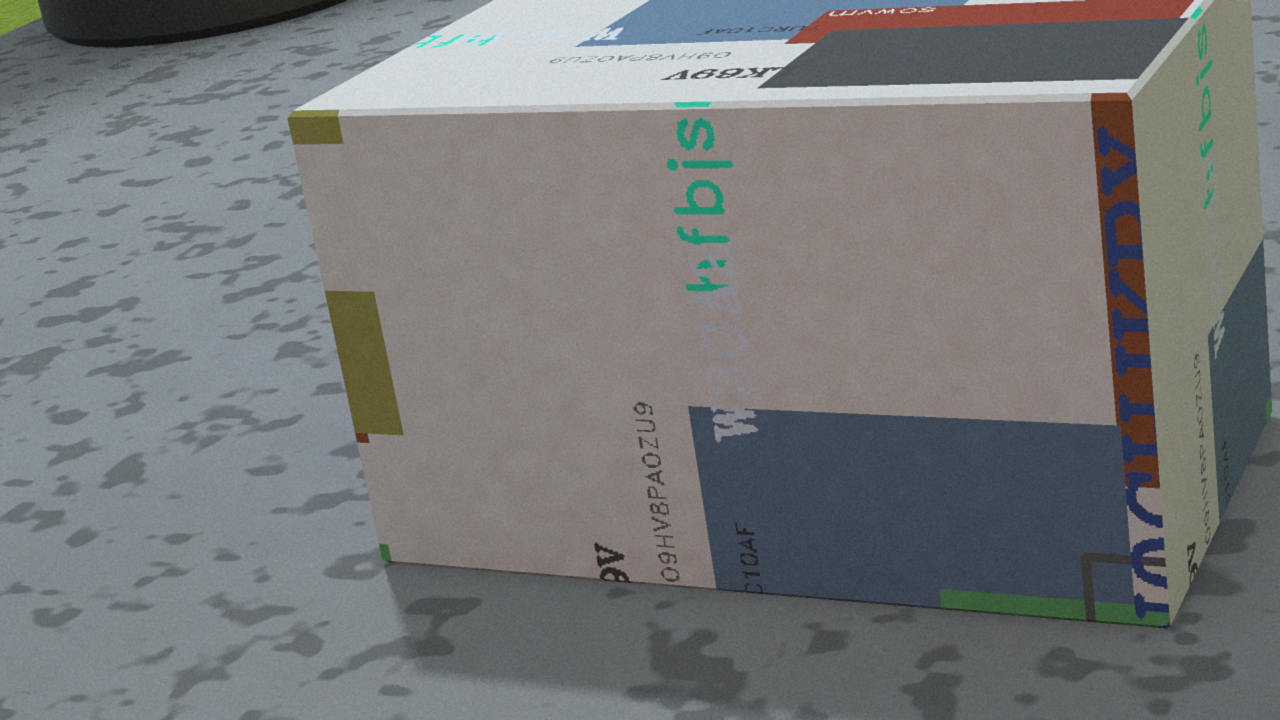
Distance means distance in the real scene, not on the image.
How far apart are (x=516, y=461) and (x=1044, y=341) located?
87 mm

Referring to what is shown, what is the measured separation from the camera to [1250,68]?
1.116 ft

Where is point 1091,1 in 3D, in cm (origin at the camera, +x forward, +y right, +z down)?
(32.4, 6.5, -5.1)

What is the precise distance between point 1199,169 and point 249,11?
504mm

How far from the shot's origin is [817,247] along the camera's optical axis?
305 millimetres

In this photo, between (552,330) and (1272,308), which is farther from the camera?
(1272,308)

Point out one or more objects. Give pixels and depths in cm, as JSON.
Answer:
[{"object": "box", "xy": [805, 295], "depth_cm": 30.9}]

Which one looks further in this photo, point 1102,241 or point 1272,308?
point 1272,308

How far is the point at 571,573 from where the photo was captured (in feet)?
1.136

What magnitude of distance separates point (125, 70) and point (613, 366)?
45.1 cm

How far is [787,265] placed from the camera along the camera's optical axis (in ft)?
1.012

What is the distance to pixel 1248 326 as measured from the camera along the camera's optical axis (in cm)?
34.5

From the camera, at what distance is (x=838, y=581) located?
32.6 centimetres

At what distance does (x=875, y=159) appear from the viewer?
297 millimetres

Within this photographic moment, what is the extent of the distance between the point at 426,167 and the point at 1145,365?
10.7cm

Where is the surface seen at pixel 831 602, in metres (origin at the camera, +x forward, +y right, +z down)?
(0.328, 0.028, 0.035)

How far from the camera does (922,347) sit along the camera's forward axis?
0.305 metres
